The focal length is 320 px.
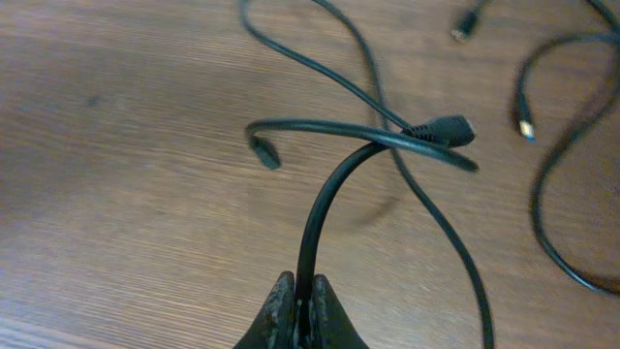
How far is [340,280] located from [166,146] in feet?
0.600

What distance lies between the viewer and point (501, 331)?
232mm

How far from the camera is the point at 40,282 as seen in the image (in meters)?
0.241

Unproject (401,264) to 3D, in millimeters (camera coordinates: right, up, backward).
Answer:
(73, -70, -244)

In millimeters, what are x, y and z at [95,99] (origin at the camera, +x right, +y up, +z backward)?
(-191, 67, -281)

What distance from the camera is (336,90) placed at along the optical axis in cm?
28.3

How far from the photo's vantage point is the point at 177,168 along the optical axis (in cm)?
26.5

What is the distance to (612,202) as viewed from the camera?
10.11 inches

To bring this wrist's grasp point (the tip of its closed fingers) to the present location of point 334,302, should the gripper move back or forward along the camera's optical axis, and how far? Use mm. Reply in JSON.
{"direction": "back", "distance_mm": 21}

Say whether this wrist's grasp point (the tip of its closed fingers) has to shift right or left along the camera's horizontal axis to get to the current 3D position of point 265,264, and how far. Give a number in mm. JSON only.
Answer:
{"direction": "left", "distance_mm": 32}

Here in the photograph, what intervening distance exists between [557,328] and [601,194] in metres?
0.116

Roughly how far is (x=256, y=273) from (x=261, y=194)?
63 mm

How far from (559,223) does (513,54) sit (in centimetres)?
15.8

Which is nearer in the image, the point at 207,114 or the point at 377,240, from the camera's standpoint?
the point at 377,240

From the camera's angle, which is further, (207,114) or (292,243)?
(207,114)

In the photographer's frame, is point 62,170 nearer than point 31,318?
No

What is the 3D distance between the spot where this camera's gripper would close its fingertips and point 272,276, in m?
0.156

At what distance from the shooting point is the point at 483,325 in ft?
0.764

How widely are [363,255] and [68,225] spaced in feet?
0.784

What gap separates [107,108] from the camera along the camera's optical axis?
10.99 inches

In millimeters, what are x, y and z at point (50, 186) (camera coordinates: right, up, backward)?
(-215, -11, -261)

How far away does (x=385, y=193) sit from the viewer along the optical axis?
0.259 meters

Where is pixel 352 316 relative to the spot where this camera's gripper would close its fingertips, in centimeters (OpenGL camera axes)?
(3.4, -7.2, -14.0)

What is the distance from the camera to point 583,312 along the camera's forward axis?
9.25 inches

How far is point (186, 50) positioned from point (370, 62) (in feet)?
0.566
